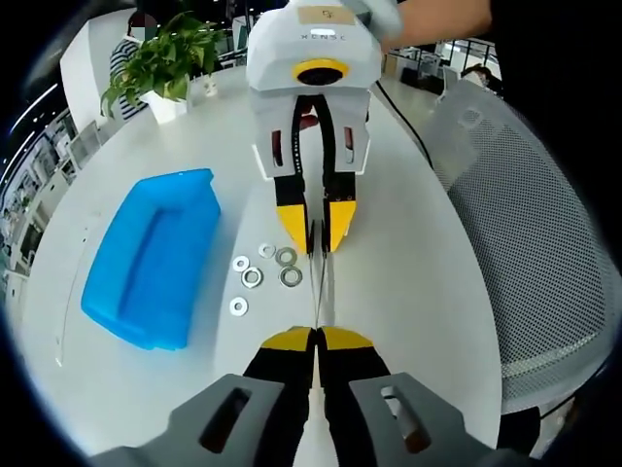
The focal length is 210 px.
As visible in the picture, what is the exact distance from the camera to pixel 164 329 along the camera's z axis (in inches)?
4.07

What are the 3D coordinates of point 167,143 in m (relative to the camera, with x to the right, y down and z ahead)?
(-0.331, -0.203, 0.340)

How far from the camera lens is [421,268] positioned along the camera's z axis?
0.559 ft

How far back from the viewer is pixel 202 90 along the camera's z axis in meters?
0.65

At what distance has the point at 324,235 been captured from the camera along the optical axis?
0.605 ft

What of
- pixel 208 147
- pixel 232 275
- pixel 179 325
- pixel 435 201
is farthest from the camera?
pixel 208 147

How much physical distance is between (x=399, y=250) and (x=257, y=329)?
143 millimetres

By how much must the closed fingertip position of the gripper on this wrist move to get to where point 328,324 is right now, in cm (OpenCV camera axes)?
(0.7, 1.0, 2.9)

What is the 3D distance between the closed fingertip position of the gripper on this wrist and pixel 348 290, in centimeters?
5.3

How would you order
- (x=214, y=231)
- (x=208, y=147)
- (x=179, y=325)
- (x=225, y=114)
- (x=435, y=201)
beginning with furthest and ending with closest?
(x=225, y=114) → (x=208, y=147) → (x=435, y=201) → (x=214, y=231) → (x=179, y=325)

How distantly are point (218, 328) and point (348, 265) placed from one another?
123 millimetres

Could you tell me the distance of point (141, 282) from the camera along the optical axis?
0.510ft

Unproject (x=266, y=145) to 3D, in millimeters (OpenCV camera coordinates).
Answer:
(-34, -62, 132)

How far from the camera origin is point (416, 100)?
9.233 ft

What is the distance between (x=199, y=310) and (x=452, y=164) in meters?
0.37

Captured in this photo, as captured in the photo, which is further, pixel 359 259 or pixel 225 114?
pixel 225 114

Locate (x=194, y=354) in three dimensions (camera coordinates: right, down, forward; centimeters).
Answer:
(-9.7, 9.8, 12.4)

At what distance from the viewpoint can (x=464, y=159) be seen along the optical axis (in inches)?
9.10

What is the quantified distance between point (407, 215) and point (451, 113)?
214 mm

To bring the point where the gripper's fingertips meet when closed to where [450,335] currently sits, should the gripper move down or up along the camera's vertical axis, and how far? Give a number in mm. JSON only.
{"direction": "down", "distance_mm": 28}

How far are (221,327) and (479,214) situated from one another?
12.36 inches

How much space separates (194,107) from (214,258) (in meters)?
0.61

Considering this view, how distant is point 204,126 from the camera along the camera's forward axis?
365mm

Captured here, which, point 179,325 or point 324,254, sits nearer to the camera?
point 179,325

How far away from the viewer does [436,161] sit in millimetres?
283

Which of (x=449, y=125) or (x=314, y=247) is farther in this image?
(x=449, y=125)

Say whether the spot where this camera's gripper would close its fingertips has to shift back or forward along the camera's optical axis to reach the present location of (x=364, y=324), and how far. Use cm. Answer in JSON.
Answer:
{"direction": "forward", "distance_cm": 2.8}
